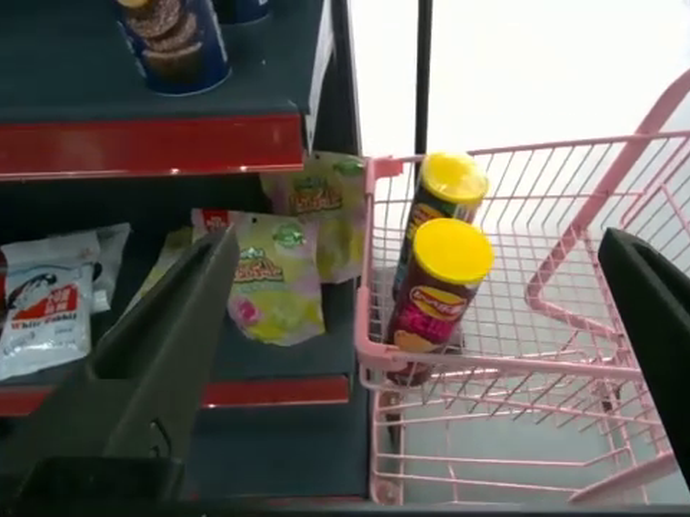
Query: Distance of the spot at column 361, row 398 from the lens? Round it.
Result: 103 cm
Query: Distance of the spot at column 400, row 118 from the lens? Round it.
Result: 195 cm
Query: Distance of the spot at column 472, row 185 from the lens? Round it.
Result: 45 cm
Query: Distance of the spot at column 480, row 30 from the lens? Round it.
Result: 253 cm
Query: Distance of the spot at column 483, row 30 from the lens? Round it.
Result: 252 cm
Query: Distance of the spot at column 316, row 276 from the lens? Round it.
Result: 61 cm
